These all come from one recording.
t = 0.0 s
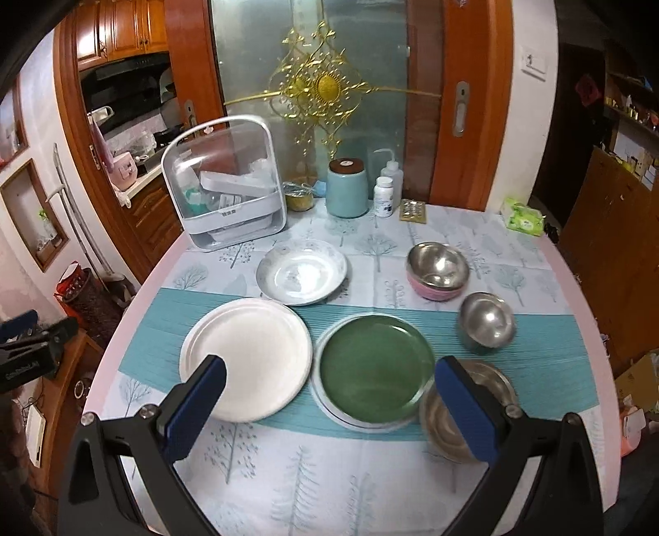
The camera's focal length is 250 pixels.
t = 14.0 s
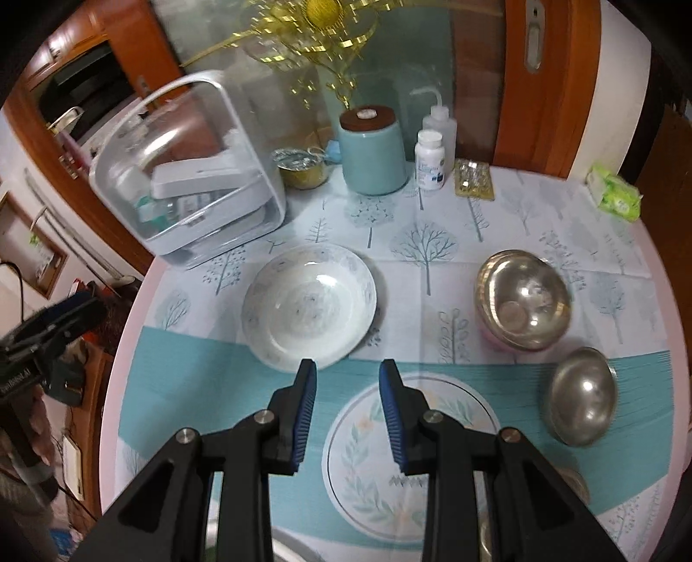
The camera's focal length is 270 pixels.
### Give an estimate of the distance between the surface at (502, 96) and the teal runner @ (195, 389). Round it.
About 72 centimetres.

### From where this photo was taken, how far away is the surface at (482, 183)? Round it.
40 centimetres, roughly.

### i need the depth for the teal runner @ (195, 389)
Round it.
Depth: 32 centimetres.

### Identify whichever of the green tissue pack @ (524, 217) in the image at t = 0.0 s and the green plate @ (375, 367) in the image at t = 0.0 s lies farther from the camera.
The green tissue pack is farther.

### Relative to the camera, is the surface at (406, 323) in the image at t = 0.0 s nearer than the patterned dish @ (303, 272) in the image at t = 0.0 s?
yes

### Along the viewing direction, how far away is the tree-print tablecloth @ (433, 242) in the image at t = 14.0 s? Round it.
Maybe 36 centimetres.

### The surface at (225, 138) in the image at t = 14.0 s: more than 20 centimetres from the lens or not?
yes

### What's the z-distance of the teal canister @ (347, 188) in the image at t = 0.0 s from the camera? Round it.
The teal canister @ (347, 188) in the image at t = 0.0 s sits about 58 centimetres away.

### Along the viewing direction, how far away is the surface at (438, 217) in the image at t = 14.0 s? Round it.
39 centimetres from the camera.

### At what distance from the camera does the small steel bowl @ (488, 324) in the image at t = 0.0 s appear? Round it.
That's 37 centimetres.

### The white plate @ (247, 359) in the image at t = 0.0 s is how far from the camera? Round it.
The depth is 39 centimetres.

